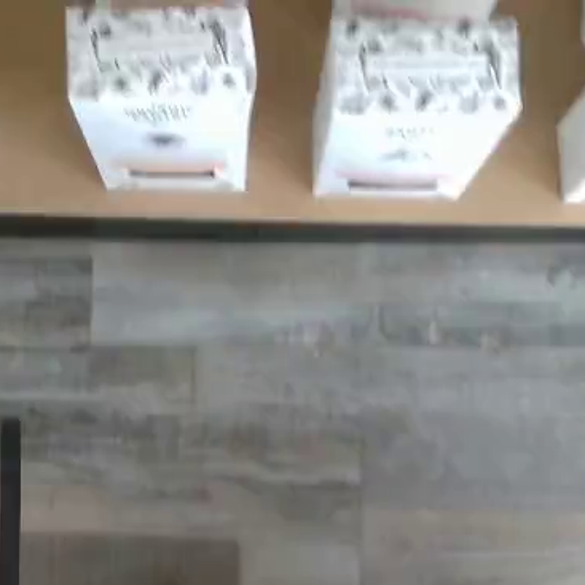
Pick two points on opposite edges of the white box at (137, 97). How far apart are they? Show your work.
Real span: about 12.2 cm
Endpoints: (69, 97), (252, 97)
Span in pixels = 252 - 69 = 183 px
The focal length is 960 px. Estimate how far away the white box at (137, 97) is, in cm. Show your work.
Distance from the camera = focal length * real span / span in pixels = 960 * 12.2 / 183 = 64.0 cm
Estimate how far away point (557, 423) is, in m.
0.847
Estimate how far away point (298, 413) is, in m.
0.863
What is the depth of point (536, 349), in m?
0.856
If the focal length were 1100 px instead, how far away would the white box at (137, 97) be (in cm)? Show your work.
Distance from the camera = focal length * real span / span in pixels = 1100 * 12.2 / 183 = 73.3 cm
